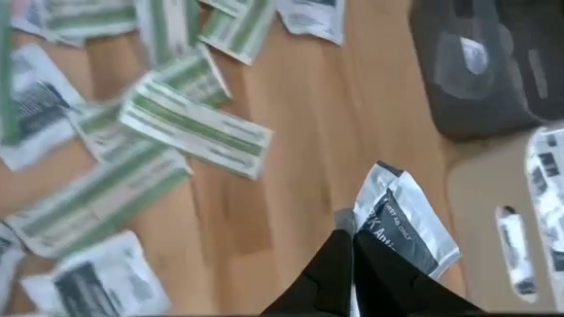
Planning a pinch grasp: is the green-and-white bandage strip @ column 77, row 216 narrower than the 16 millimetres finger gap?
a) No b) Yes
a
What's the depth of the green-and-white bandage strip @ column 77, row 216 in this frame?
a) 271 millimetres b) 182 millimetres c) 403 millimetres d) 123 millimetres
b
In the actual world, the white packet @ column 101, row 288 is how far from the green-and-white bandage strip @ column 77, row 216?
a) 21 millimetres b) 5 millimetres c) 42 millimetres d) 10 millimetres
c
